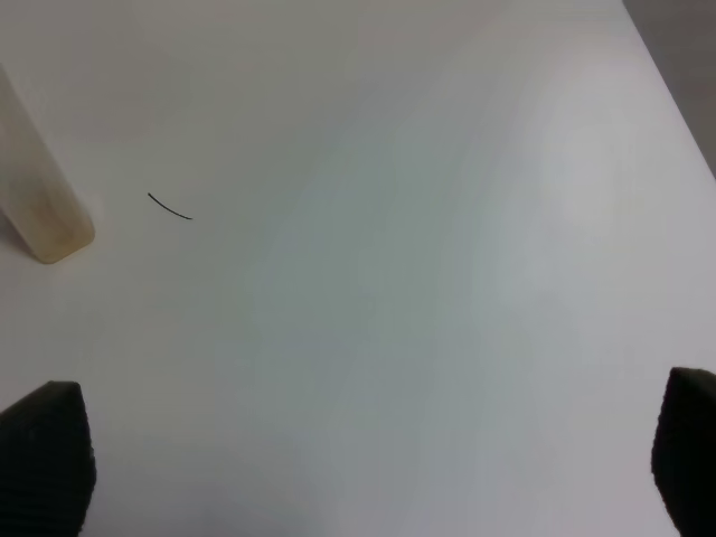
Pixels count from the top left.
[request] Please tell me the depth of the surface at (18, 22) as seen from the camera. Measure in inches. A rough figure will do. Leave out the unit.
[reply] 23
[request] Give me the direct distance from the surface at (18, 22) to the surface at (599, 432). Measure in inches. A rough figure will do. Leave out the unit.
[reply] 22
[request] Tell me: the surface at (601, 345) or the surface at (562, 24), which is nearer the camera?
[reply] surface at (601, 345)
